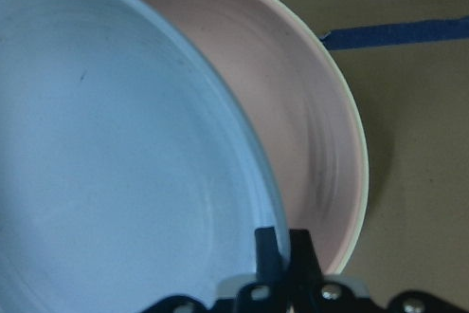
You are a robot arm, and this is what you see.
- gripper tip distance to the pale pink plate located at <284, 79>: 86 millimetres
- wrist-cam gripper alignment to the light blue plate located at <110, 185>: Left: 72 millimetres, up: 16 millimetres
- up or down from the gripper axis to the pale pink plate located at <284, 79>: Up
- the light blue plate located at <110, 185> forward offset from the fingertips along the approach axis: 32 millimetres
